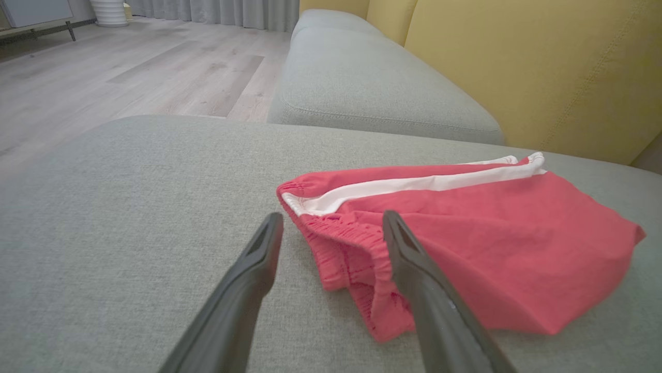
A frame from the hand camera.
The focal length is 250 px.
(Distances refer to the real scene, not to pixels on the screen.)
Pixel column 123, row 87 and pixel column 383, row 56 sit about 135 cm from each other.
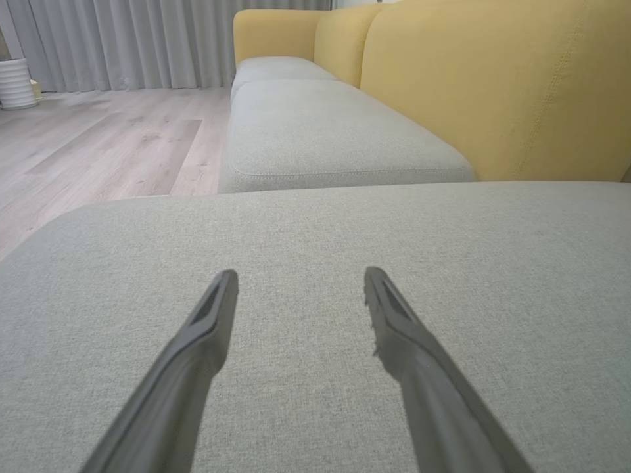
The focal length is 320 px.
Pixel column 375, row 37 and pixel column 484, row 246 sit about 133 cm from each other.
